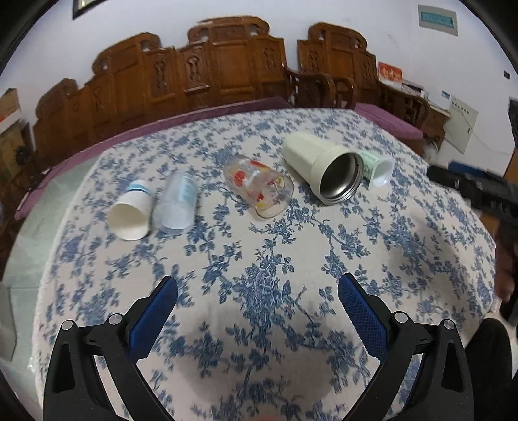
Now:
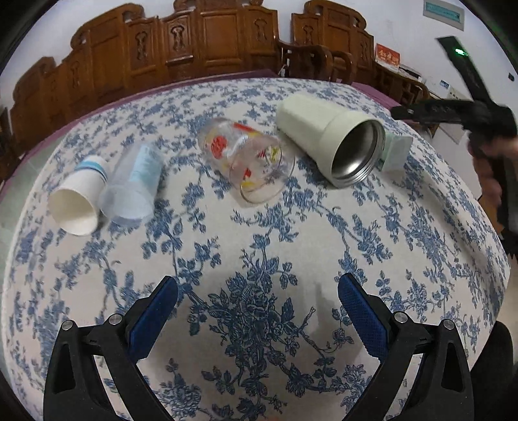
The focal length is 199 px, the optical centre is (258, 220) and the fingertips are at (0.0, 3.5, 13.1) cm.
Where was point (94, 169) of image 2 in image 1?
[143, 191]
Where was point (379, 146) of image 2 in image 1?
[361, 171]
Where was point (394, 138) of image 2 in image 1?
[375, 162]
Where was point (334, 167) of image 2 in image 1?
[323, 191]
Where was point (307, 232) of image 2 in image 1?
[302, 237]
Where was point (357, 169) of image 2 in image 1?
[344, 191]
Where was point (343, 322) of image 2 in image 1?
[327, 298]
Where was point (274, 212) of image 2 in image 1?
[279, 224]
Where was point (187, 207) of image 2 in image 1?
[217, 221]
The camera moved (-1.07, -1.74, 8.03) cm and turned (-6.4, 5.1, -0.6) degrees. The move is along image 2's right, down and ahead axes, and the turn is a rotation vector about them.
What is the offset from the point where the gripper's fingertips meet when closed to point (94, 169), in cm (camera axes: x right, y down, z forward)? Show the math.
Same point in image 1: (143, 191)
Lens distortion: too large to triangulate
Estimated depth ≈ 16.7 cm
Right of the camera ≈ -19.2 cm
Down from the camera ≈ -5.9 cm
From the fingertips = (right, down, depth) − fingertips = (-19.2, -5.9, 16.7) − (0.0, 3.5, 13.1) = (-19.2, -9.4, 3.6) cm
Would closing now pinch that exact spot? no
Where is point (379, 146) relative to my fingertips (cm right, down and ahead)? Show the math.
Same point in image 1: (361, 171)
Lens distortion: too large to triangulate
Estimated depth ≈ 19.6 cm
Right of the camera ≈ 14.6 cm
Down from the camera ≈ -8.9 cm
From the fingertips = (right, down, depth) − fingertips = (14.6, -8.9, 19.6) − (0.0, 3.5, 13.1) = (14.6, -12.4, 6.5) cm
Would closing now pinch that exact spot? no
